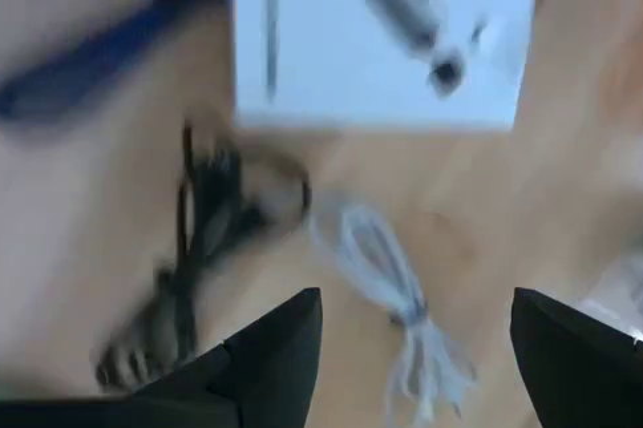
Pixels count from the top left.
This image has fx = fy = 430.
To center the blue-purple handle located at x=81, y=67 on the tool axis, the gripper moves 12cm to the left and 6cm up.
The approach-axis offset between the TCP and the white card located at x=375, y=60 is 8cm.
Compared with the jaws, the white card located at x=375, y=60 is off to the left.
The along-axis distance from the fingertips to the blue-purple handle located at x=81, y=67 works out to 6cm.
